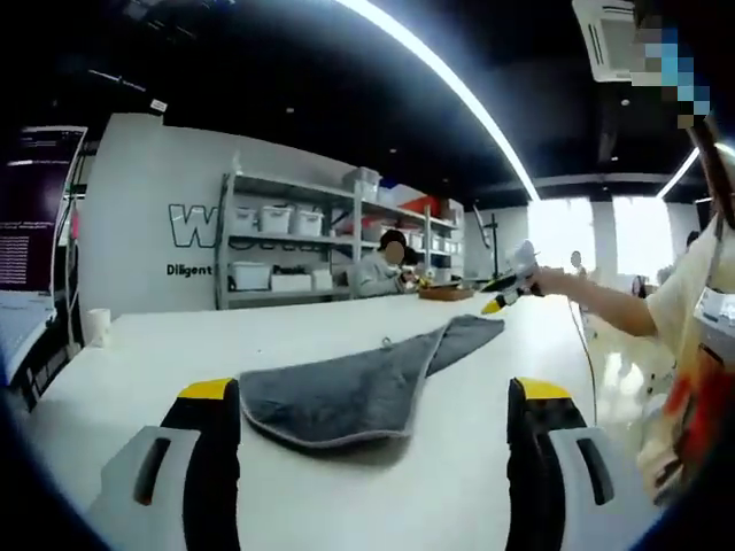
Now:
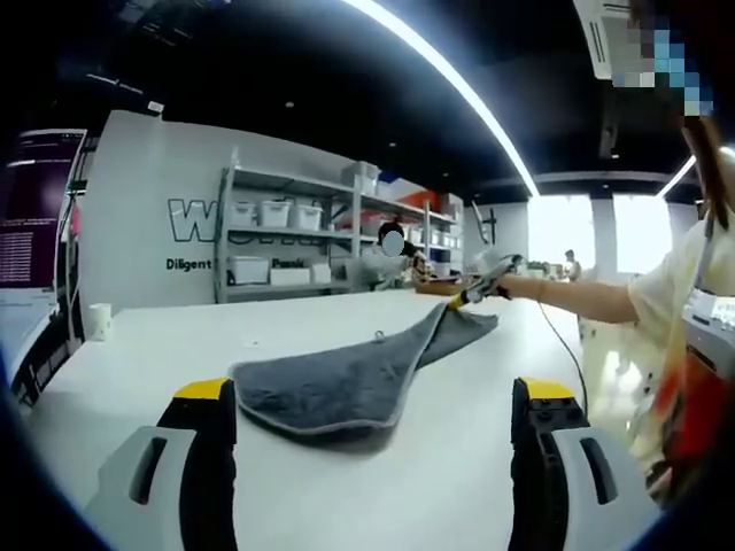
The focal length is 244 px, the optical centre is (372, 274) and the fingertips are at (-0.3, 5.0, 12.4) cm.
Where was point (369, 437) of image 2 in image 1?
[381, 449]
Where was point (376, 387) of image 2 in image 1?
[386, 396]
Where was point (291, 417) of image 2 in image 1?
[300, 430]
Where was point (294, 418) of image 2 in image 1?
[304, 431]
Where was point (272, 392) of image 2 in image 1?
[280, 403]
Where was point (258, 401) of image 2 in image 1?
[267, 414]
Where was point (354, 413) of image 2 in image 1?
[365, 425]
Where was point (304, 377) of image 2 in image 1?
[313, 386]
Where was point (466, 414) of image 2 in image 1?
[479, 422]
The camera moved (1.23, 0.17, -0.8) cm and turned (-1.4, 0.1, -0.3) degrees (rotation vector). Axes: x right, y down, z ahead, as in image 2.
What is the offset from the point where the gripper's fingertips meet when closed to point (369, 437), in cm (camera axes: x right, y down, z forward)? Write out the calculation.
Match in image 1: (381, 449)
Lens distortion: too large to triangulate
Depth ≈ 21.8 cm
Right of the camera ≈ -0.3 cm
Down from the camera ≈ 17.4 cm
Offset = (right, down, depth) - fingertips = (-0.3, 17.4, 21.8) - (-0.3, 5.0, 12.4) = (0.0, 12.4, 9.4) cm
Between the fingers? no
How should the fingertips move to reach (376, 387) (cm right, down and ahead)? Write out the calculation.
Match in image 1: (386, 396)
Lens distortion: small
Without the rotation = (386, 396) rotated by (1.4, -0.1, 0.3) degrees = (385, 389)
Disparity in x = 385 - 376 = 9 px, too small to triangulate
Depth ≈ 32.0 cm
Right of the camera ≈ 0.6 cm
Down from the camera ≈ 16.0 cm
Offset = (right, down, depth) - fingertips = (0.6, 16.0, 32.0) - (-0.3, 5.0, 12.4) = (0.9, 11.0, 19.6) cm
Between the fingers? no
